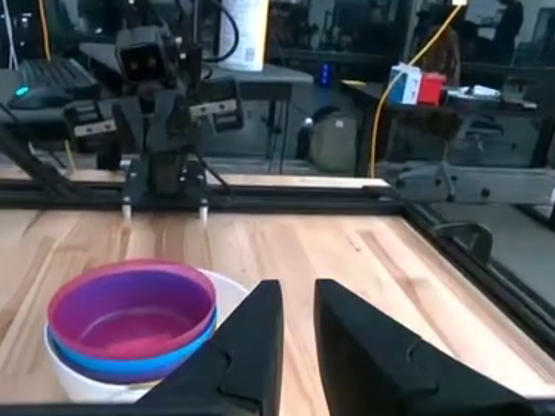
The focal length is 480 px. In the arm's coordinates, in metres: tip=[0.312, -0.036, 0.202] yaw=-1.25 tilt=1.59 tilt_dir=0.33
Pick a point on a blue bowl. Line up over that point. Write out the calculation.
Blue bowl: at (135, 370)
Where the gripper would land: below the image
Gap right in the image: about -0.076 m
Gap up in the image: about 0.149 m
Image right, in the arm's axes = (cos(yaw), sin(yaw)) = (cos(-1.25), sin(-1.25)) = (0.315, -0.949)
Image up, in the arm's axes = (-sin(yaw), cos(yaw)) = (0.949, 0.315)
Move = gap right * image right + gap up * image up = -0.076 * (0.315, -0.949) + 0.149 * (0.949, 0.315) = (0.117, 0.119) m
New position = tip + move = (0.312, -0.036) + (0.117, 0.119) = (0.429, 0.083) m
Length of the move = sqrt(0.117^2 + 0.119^2) = 0.167 m
Lined up before the move (within 0.02 m)? 0.167 >= 0.02, so no
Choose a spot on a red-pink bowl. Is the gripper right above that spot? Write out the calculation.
Red-pink bowl: at (109, 323)
Where the gripper would land: below the image
Gap right in the image: about -0.119 m
Gap up in the image: about 0.235 m
Image right, in the arm's axes = (cos(yaw), sin(yaw)) = (cos(-1.25), sin(-1.25)) = (0.315, -0.949)
Image up, in the arm's axes = (-sin(yaw), cos(yaw)) = (0.949, 0.315)
Move = gap right * image right + gap up * image up = -0.119 * (0.315, -0.949) + 0.235 * (0.949, 0.315) = (0.186, 0.187) m
New position = tip + move = (0.312, -0.036) + (0.186, 0.187) = (0.498, 0.151) m
Length of the move = sqrt(0.186^2 + 0.187^2) = 0.264 m
Lined up (within 0.02 m)? 0.264 >= 0.02, so no
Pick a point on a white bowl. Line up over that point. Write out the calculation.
White bowl: at (86, 391)
Where the gripper would land: below the image
Gap right in the image: about -0.104 m
Gap up in the image: about 0.142 m
Image right, in the arm's axes = (cos(yaw), sin(yaw)) = (cos(-1.25), sin(-1.25)) = (0.315, -0.949)
Image up, in the arm's axes = (-sin(yaw), cos(yaw)) = (0.949, 0.315)
Move = gap right * image right + gap up * image up = -0.104 * (0.315, -0.949) + 0.142 * (0.949, 0.315) = (0.102, 0.143) m
New position = tip + move = (0.312, -0.036) + (0.102, 0.143) = (0.414, 0.107) m
Length of the move = sqrt(0.102^2 + 0.143^2) = 0.176 m
Lined up before the move (within 0.02 m)? 0.176 >= 0.02, so no
